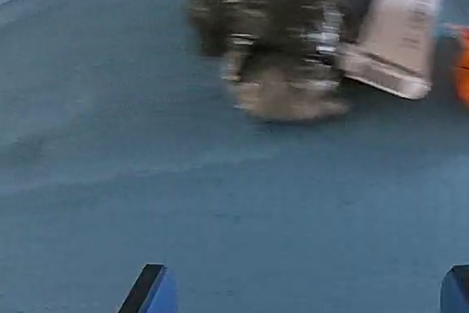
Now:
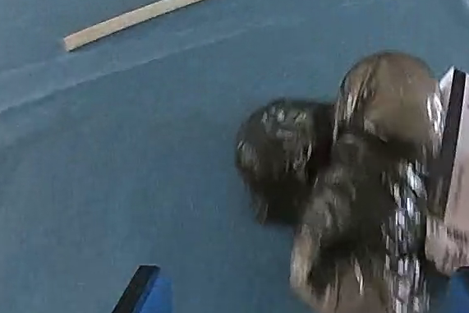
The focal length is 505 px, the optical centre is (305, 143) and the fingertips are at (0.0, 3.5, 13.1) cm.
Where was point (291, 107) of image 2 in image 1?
out of view
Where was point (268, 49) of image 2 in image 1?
out of view
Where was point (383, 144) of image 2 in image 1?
out of view
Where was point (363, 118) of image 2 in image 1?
out of view
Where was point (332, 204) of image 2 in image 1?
[253, 18]
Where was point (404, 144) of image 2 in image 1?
out of view
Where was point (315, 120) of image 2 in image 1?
out of view
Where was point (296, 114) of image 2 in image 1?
out of view
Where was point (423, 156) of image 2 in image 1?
out of view
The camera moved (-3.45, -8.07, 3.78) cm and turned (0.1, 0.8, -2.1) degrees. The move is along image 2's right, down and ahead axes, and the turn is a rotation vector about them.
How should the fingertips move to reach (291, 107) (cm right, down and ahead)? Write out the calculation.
Same point in image 1: out of view, so can't triangulate
Estimated depth: about 24.3 cm
Right of the camera = (x - centre x) * depth / focal length = (291 - 305) * 24.3 / 505 = -0.7 cm
Down from the camera = (y - centre y) * depth / focal length = (107 - 143) * 24.3 / 505 = -1.7 cm
Offset = (right, down, depth) - fingertips = (-0.7, -1.7, 24.3) - (0.0, 3.5, 13.1) = (-0.7, -5.2, 11.2) cm
If I closed now, would that point be between the fingertips? no
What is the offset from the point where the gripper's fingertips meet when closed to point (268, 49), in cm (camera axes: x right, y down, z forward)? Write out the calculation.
Same point in image 1: out of view, so can't triangulate
Estimated depth: about 29.3 cm
Right of the camera = (x - centre x) * depth / focal length = (268 - 305) * 29.3 / 505 = -2.1 cm
Down from the camera = (y - centre y) * depth / focal length = (49 - 143) * 29.3 / 505 = -5.5 cm
Offset = (right, down, depth) - fingertips = (-2.1, -5.5, 29.3) - (0.0, 3.5, 13.1) = (-2.1, -9.0, 16.2) cm
If I closed now, would that point be between the fingertips? no
